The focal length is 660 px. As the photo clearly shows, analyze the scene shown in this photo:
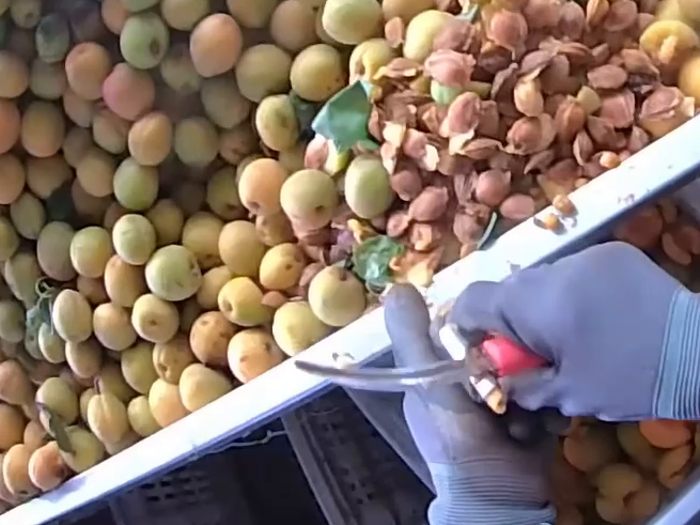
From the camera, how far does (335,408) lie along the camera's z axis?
2.430 feet

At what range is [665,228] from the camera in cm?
56.9

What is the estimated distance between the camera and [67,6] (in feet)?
1.624

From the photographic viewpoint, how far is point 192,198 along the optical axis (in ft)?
1.789

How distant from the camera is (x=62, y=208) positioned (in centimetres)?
55.2

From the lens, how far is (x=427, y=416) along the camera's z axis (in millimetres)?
307

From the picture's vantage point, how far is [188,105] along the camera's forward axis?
1.672ft

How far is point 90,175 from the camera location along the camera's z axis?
52.4 centimetres
